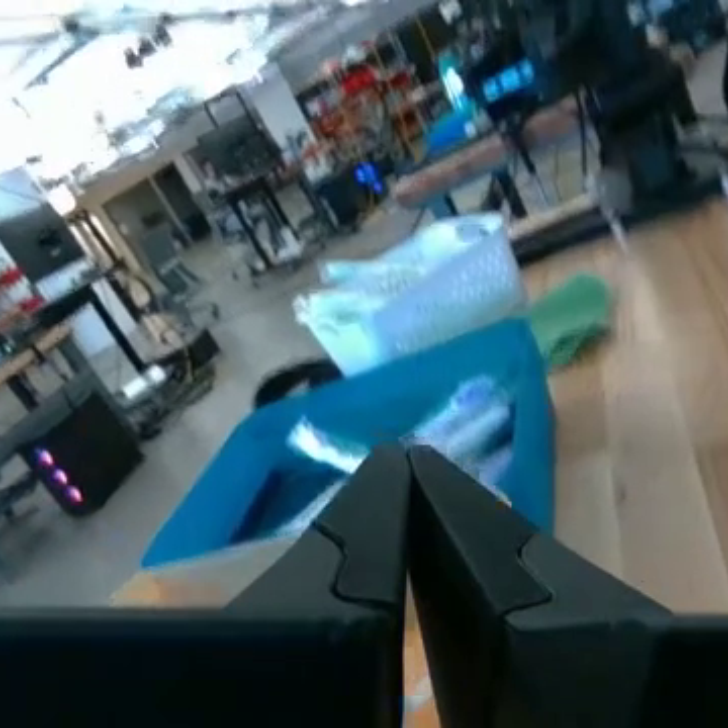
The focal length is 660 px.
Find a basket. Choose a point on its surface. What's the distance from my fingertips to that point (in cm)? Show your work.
Where the fingertips would meet: at (414, 484), depth: about 11.0 cm
Basket: at (415, 296), depth: about 57.5 cm
Forward = object depth - fingertip depth = 57.5 - 11.0 = 46.5 cm
Right of the fingertips: about 4.4 cm
Down from the fingertips: about -8.4 cm
Total distance = sqrt(forward^2 + right^2 + down^2) = sqrt(46.5^2 + 4.4^2 + (-8.4)^2) = 47.5 cm
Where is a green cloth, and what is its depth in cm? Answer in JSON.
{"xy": [567, 314], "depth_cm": 55.0}
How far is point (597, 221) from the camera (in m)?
0.704
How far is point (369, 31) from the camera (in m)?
5.165
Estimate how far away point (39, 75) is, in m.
4.791
